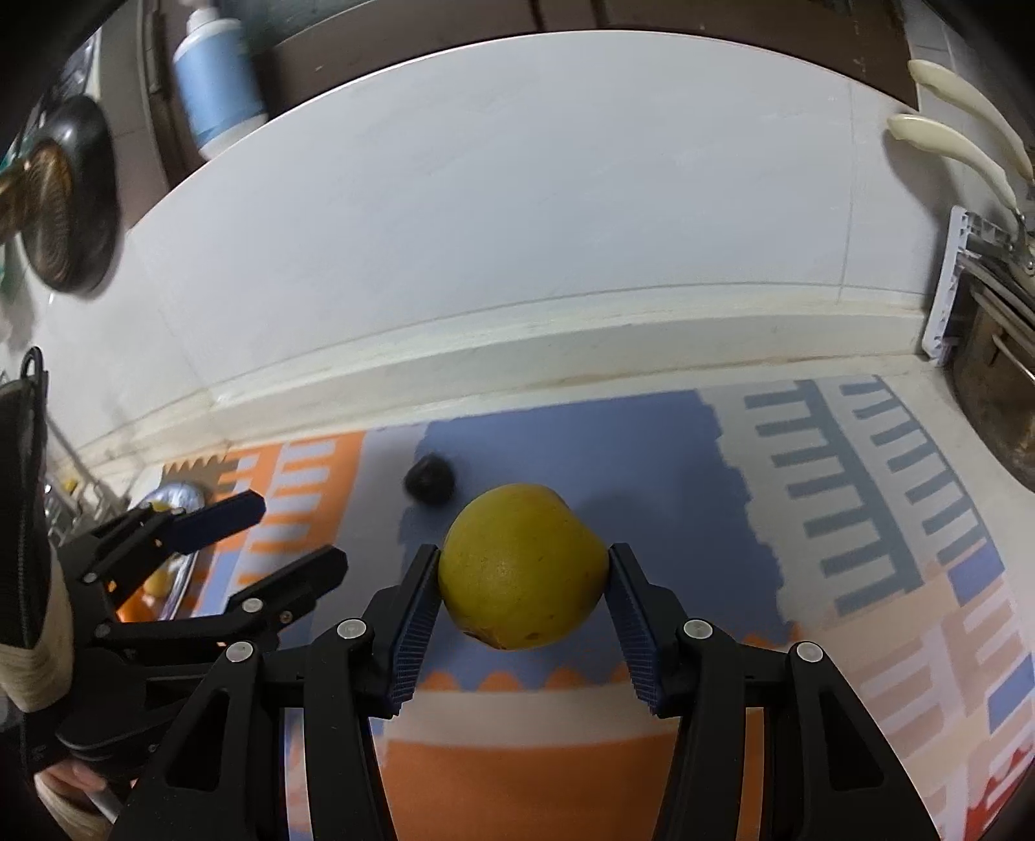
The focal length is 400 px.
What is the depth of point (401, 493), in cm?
24.0
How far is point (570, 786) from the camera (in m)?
0.11
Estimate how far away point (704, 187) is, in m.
0.20
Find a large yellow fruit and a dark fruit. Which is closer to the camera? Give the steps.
Large yellow fruit: pixel (522, 567), depth ≈ 9.9 cm
Dark fruit: pixel (429, 479), depth ≈ 21.7 cm
Comparison: 9.9 < 21.7
Answer: large yellow fruit
